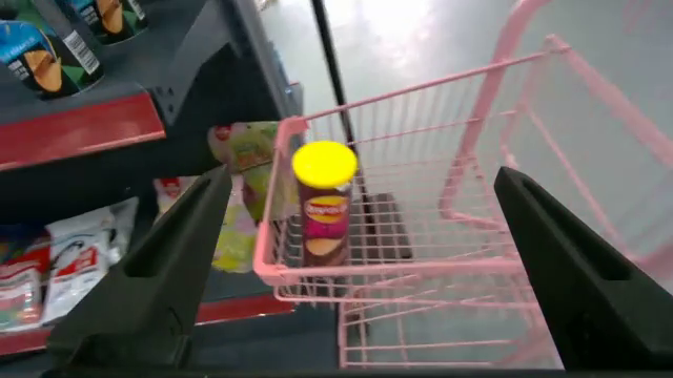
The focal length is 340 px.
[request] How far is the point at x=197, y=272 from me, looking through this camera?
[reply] roughly 4 in
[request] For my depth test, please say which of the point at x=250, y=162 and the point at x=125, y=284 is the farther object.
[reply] the point at x=250, y=162
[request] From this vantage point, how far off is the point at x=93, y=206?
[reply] roughly 34 in
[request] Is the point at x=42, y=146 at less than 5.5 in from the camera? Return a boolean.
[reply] false
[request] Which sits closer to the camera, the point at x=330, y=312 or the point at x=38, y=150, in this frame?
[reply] the point at x=38, y=150
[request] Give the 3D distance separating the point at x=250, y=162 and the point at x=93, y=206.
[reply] roughly 19 in
